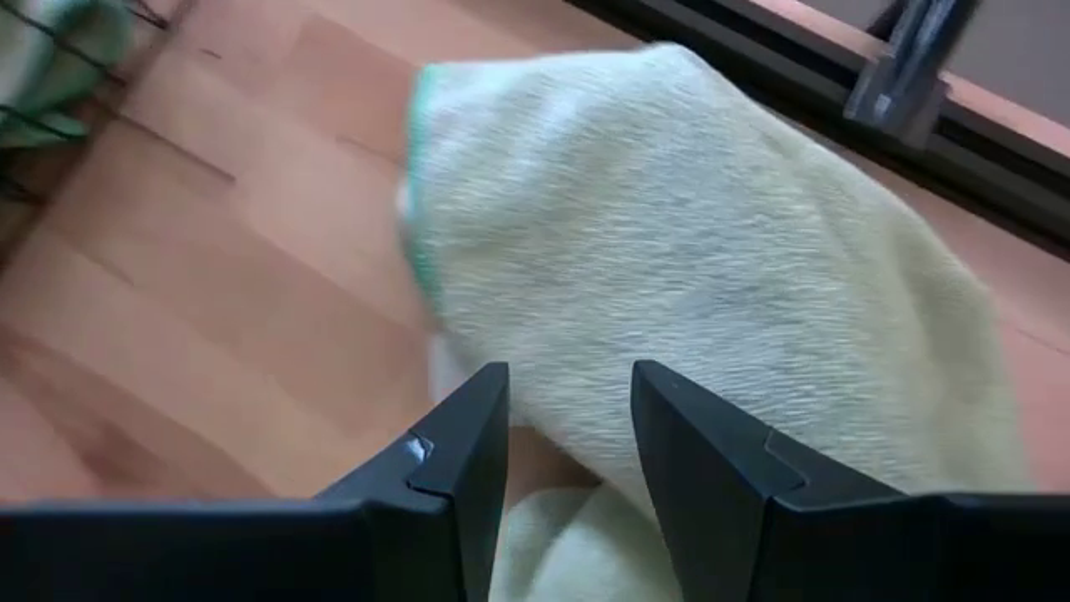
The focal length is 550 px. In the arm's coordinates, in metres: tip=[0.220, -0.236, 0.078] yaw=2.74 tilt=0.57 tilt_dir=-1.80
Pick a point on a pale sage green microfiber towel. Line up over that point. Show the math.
Pale sage green microfiber towel: at (641, 226)
Going straight down, the gripper lands at: (587, 395)
Error right in the image ≈ 0.014 m
Error up in the image ≈ 0.043 m
Image right, in the arm's axes = (cos(yaw), sin(yaw)) = (cos(2.74), sin(2.74)) = (-0.920, 0.391)
Image up, in the arm's axes = (-sin(yaw), cos(yaw)) = (-0.391, -0.920)
Move = error right × image right + error up × image up = 0.014 × (-0.920, 0.391) + 0.043 × (-0.391, -0.920) = (-0.030, -0.034) m
Target = tip + move = (0.220, -0.236) + (-0.030, -0.034) = (0.190, -0.270) m
Length of the move = √((-0.030)² + (-0.034)²) = 0.045 m
Lined up to begin with (within 0.02 m)? 0.045 ≥ 0.02, so no
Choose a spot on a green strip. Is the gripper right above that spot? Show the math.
Green strip: at (418, 251)
Going straight down, the gripper lands at: (587, 395)
Error right in the image ≈ -0.051 m
Error up in the image ≈ 0.043 m
Image right, in the arm's axes = (cos(yaw), sin(yaw)) = (cos(2.74), sin(2.74)) = (-0.920, 0.391)
Image up, in the arm's axes = (-sin(yaw), cos(yaw)) = (-0.391, -0.920)
Move = error right × image right + error up × image up = -0.051 × (-0.920, 0.391) + 0.043 × (-0.391, -0.920) = (0.030, -0.060) m
Target = tip + move = (0.220, -0.236) + (0.030, -0.060) = (0.250, -0.296) m
Length of the move = √(0.030² + (-0.060)²) = 0.067 m
Lined up (within 0.02 m)? 0.067 ≥ 0.02, so no
